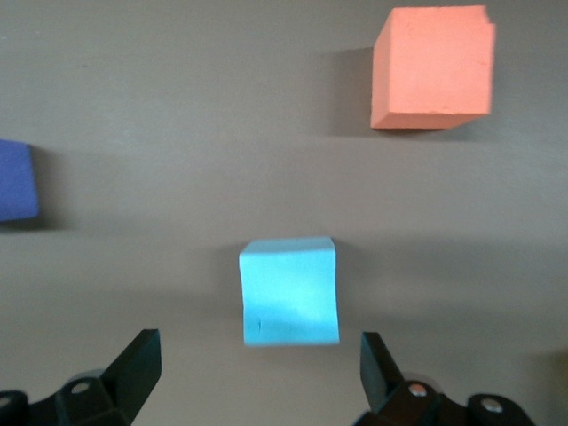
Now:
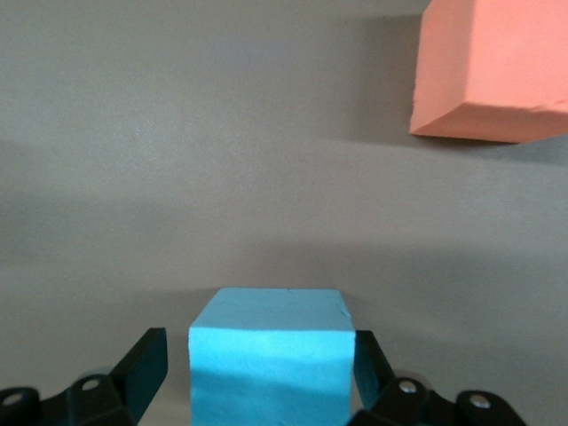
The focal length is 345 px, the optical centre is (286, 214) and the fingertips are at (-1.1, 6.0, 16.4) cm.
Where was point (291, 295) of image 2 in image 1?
[299, 240]
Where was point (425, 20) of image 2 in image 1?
[374, 52]
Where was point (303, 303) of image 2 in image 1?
[306, 243]
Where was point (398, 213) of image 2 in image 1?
[367, 182]
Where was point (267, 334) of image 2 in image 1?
[285, 257]
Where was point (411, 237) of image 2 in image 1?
[377, 198]
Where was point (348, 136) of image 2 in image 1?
[329, 132]
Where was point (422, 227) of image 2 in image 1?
[384, 190]
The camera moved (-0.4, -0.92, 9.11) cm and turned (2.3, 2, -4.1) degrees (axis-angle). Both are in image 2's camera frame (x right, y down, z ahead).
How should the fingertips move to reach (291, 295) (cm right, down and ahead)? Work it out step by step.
Same point in image 1: (299, 240)
Lens distortion: small
Corrected for the turn = (299, 240) rotated by (-2.3, -2, 4.1) degrees = (285, 254)
Parallax in y = 254 − 295 = -41 px
Pixels from centre = 254 − 214 = 40 px
Depth = (focal length × move down − pixels from centre × move ahead) / parallax = (345 × (-0.92) − 40 × 9.11) / (-41) = (-317.4 − 364.4) / (-41) = -681.8 / (-41) = 16.6 cm
Right of the camera = (x − centre x) × depth / focal length = (291 − 286) × 16.6 / 345 = 0.2 cm
Down from the camera = (y − centre y) × depth / focal length = (295 − 214) × 16.6 / 345 = 3.9 cm
From the fingertips = (right, down, depth) − fingertips = (0.2, 3.9, 16.6) − (-1.1, 6.0, 16.4) = (1.3, -2.1, 0.2) cm
Between the fingers? no
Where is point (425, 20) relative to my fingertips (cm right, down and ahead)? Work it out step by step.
Same point in image 1: (374, 52)
Lens distortion: small
Corrected for the turn = (374, 52) rotated by (-2.3, -2, 4.1) degrees = (370, 76)
Parallax in y = 76 − 20 = 56 px
Pixels from centre = 76 − 214 = -138 px
Depth = (focal length × move down − pixels from centre × move ahead) / parallax = (345 × (-0.92) − (-138) × 9.11) / 56 = (-317.4 − (-1257.18)) / 56 = 939.78 / 56 = 16.8 cm
Right of the camera ≈ 6.9 cm
Down from the camera ≈ -9.6 cm
From the fingertips = (right, down, depth) − fingertips = (6.9, -9.6, 16.8) − (-1.1, 6.0, 16.4) = (8.0, -15.6, 0.4) cm
Between the fingers? no
